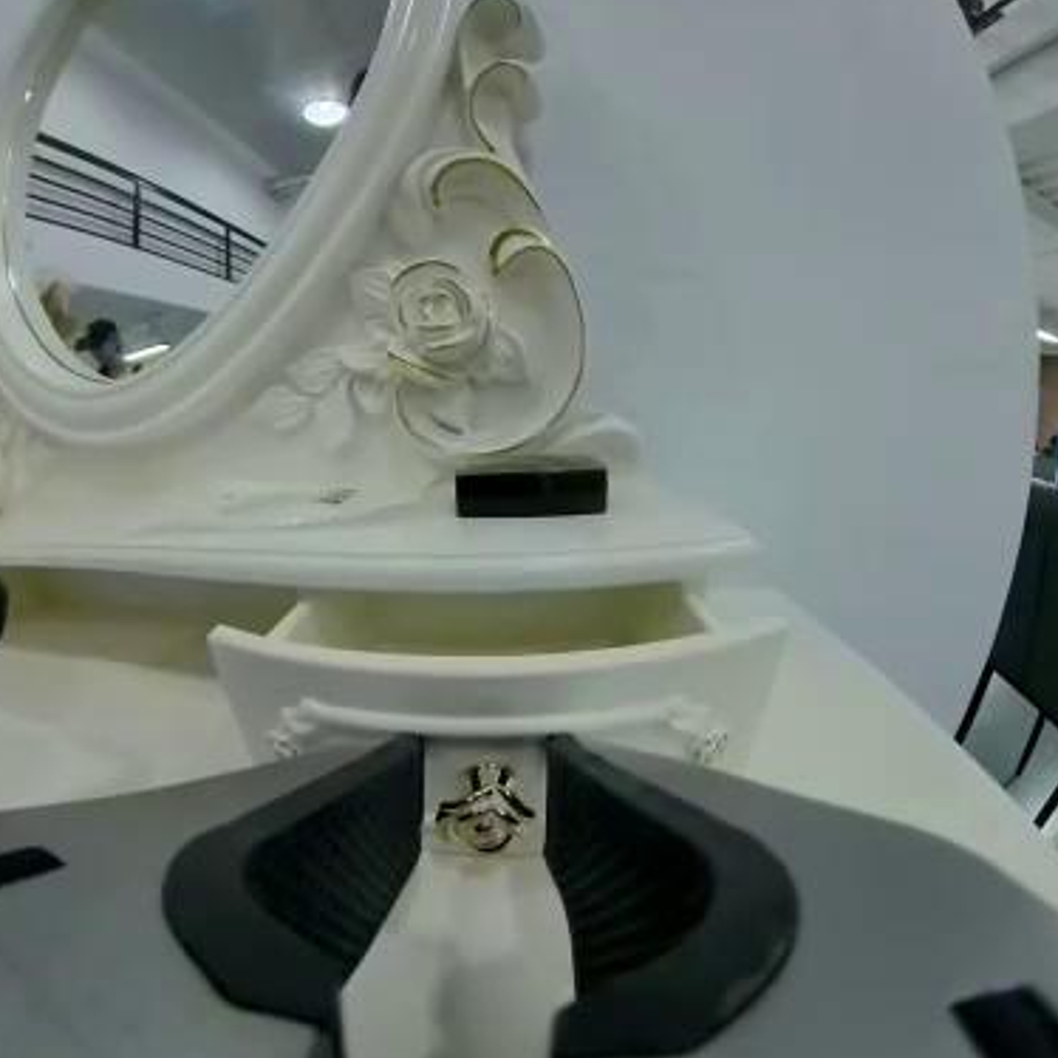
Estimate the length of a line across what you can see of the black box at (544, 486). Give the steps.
Actual size ≈ 6.1 cm
Edges: (456, 486), (606, 486)
Size in pixels = 606 - 456 = 150 px
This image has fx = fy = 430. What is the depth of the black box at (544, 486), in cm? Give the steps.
Distance = focal length × actual size / size in pixels = 430 × 6.1 / 150 = 17.5 cm
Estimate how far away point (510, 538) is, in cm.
15.0
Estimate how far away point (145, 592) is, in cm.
27.5
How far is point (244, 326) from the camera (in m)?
0.233
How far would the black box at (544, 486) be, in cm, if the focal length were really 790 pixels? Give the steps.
Distance = focal length × actual size / size in pixels = 790 × 6.1 / 150 = 32.1 cm
